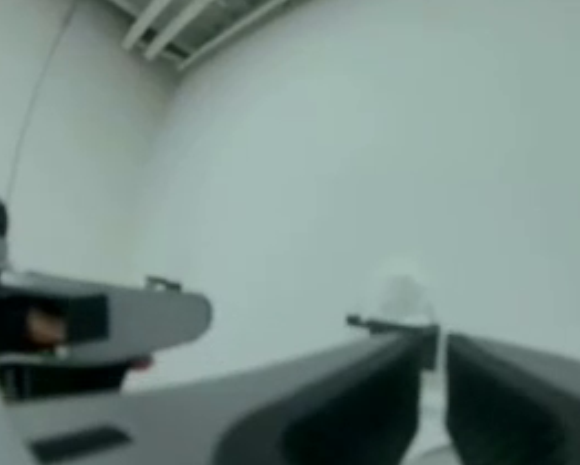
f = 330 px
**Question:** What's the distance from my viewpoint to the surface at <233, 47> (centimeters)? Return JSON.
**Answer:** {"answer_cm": 210.8}

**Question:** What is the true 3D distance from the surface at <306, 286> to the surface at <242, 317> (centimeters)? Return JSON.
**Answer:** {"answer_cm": 30.4}

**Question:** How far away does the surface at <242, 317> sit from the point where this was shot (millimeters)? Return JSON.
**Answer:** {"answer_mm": 1134}

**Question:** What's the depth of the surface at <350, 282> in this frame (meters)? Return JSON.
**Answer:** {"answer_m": 0.825}

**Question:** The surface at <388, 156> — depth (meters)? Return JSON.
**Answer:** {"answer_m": 0.829}

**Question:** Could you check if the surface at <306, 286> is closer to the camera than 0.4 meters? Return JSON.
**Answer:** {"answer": false}

